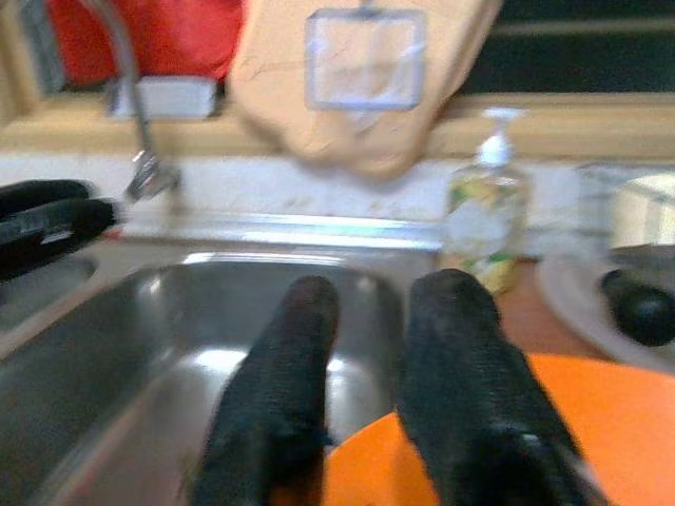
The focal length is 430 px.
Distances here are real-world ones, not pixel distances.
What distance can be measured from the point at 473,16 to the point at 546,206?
24.3 centimetres

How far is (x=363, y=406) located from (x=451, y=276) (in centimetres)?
43.7

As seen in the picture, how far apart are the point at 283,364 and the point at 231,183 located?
56.2 cm

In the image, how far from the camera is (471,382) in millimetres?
63

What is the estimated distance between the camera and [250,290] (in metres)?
0.534

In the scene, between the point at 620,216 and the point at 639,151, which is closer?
the point at 620,216

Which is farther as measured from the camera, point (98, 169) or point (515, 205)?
point (98, 169)

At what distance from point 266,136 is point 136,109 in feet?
0.542

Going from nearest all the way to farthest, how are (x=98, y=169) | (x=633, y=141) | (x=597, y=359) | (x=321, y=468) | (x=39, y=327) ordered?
1. (x=321, y=468)
2. (x=597, y=359)
3. (x=39, y=327)
4. (x=633, y=141)
5. (x=98, y=169)

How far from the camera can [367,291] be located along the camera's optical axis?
48.7 cm

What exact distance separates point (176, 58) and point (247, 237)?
267mm

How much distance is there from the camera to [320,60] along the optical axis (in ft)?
1.547

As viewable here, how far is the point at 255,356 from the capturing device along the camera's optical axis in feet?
0.227

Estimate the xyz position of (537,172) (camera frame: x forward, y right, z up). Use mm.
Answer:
(520, 246, 97)

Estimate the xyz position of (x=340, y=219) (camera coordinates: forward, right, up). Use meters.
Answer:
(0.581, 0.003, 0.042)

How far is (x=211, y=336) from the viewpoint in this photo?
0.557m

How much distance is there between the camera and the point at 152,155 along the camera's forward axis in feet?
1.825

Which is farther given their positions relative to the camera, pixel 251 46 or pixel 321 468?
pixel 251 46

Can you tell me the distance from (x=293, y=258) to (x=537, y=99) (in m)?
0.378

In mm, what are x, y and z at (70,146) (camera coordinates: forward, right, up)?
(630, -401, 157)

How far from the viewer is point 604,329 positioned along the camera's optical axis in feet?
1.112

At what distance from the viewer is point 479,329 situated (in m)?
0.072

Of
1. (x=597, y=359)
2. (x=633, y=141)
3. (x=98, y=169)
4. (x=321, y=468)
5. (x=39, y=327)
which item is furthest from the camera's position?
(x=98, y=169)
